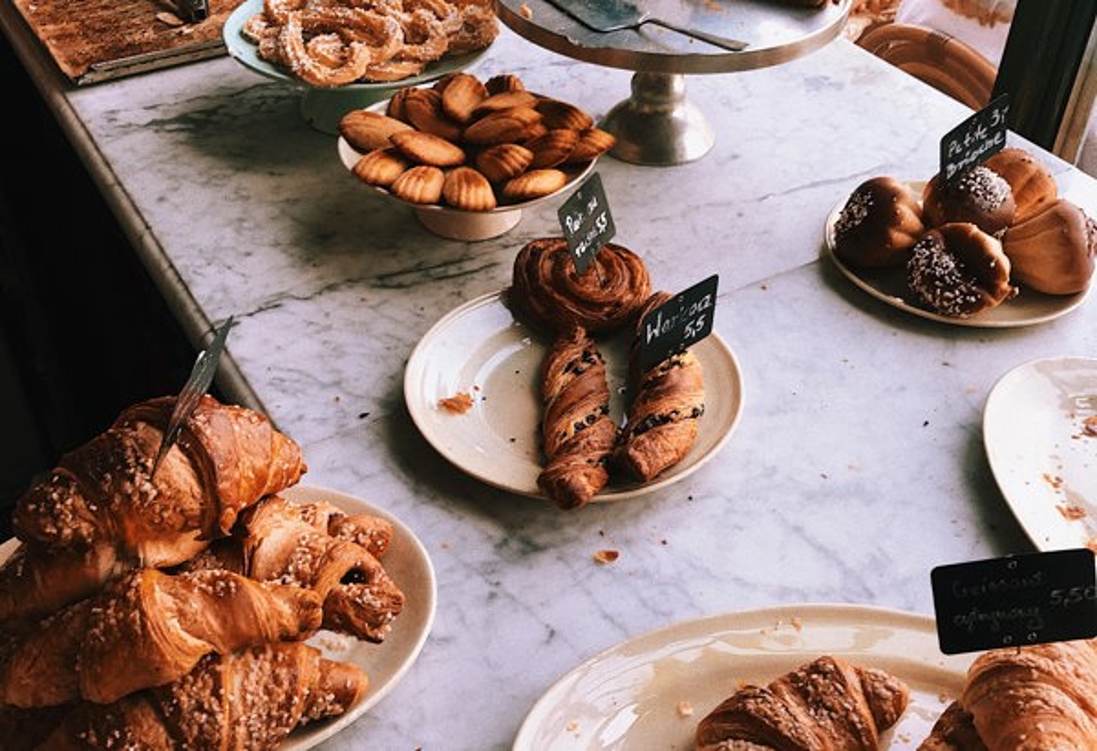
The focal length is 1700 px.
bigger one? the croissant located at <167, 496> vs the tray of madeleines located at <470, 152>
Answer in a sentence.
Answer: The tray of madeleines is physically larger.
Guess the length of the white ceramic plate located at <514, 395>. Answer in a sentence.
Answer: It's about 0.26m long.
Can you estimate how wide the chocolate twist pastry located at <660, 408> actually is? Tell me briefly.
Answer: Maybe 0.05m.
How much is the width of the glazed bun located at <958, 271>? Tell me briefly.
Answer: roughly 0.09m
Does the price tag on stick located at <585, 222> stretch wider than 0.031m? Reply YES or NO.
Answer: YES
